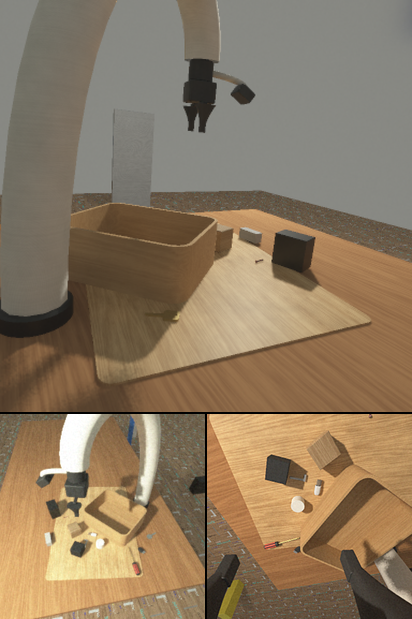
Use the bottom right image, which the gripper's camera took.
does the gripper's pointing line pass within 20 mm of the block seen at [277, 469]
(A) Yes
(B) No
B

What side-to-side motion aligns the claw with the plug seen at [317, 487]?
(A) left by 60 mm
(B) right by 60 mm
B

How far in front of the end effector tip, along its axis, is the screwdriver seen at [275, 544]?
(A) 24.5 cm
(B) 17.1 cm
A

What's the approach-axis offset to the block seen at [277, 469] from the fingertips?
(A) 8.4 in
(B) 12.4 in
A

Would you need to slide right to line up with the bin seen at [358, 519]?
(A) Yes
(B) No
A

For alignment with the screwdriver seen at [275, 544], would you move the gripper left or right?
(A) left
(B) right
A

